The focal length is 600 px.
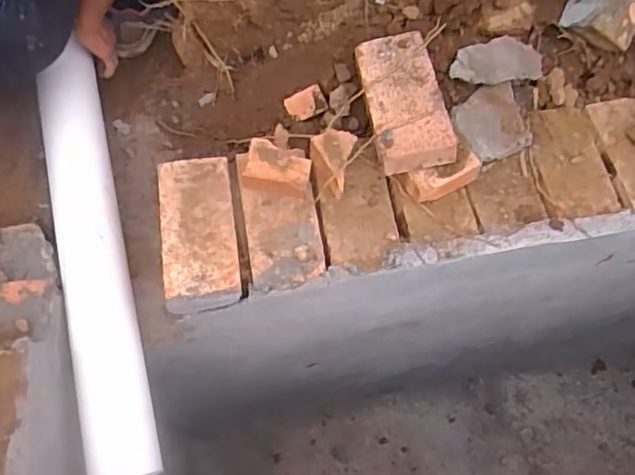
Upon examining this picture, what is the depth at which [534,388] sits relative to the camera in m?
2.21

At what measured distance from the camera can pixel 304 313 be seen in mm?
1014

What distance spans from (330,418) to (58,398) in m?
1.37

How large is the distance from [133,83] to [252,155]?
18.15 inches

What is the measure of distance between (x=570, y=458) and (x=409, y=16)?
70.23 inches

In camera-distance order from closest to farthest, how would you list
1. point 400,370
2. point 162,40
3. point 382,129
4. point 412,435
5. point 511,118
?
point 382,129
point 511,118
point 162,40
point 400,370
point 412,435

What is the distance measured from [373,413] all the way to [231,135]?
1403mm

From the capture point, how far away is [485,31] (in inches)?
38.82

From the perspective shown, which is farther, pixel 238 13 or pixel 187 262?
pixel 238 13

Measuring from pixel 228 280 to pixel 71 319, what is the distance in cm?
28.5

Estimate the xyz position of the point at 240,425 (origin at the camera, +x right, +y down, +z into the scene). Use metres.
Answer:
(-0.275, 0.673, 2.161)

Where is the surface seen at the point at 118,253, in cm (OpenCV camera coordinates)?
(-34.1, 2.8, 103.7)

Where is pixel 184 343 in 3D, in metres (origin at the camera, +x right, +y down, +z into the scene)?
(-0.235, 0.187, 1.066)

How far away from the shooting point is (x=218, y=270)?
0.91 m

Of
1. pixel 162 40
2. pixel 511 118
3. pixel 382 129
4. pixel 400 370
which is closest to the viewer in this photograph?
pixel 382 129

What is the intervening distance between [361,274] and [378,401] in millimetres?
1413

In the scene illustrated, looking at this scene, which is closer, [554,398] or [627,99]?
[627,99]

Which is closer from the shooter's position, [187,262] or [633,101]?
[187,262]

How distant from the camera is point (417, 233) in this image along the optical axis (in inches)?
36.86

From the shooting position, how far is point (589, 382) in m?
2.21

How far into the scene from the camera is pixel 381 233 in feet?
3.09

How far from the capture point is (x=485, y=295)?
114.0 cm

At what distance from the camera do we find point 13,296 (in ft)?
3.10
